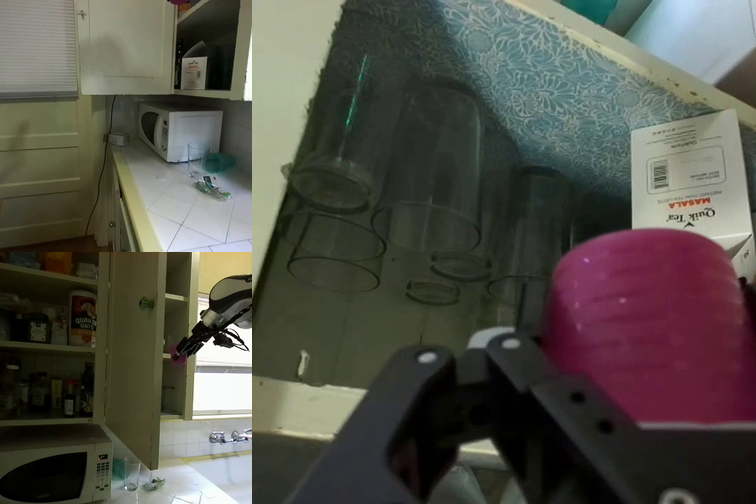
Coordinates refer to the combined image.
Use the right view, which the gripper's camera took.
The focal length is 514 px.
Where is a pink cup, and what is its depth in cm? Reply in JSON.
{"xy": [655, 335], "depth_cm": 13.1}
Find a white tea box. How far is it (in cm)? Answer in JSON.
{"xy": [687, 168], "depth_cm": 44.5}
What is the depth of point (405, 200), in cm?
37.6
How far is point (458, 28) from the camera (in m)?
0.390
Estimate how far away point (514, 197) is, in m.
0.528
